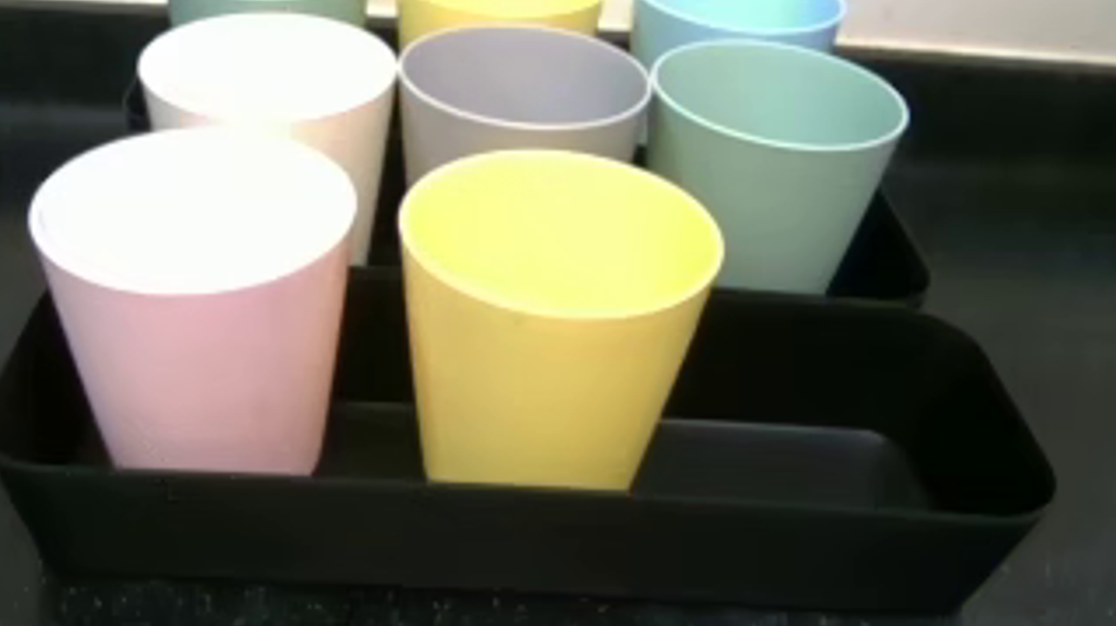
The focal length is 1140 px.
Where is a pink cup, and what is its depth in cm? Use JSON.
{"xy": [190, 222], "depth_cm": 28.8}
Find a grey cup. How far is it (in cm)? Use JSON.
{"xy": [516, 85], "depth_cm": 36.8}
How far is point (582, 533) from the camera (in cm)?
26.9
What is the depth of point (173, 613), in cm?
28.3
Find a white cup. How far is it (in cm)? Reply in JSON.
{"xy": [274, 75], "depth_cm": 34.7}
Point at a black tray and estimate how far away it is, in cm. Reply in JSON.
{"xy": [795, 515], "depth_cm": 26.1}
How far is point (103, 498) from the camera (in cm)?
26.2
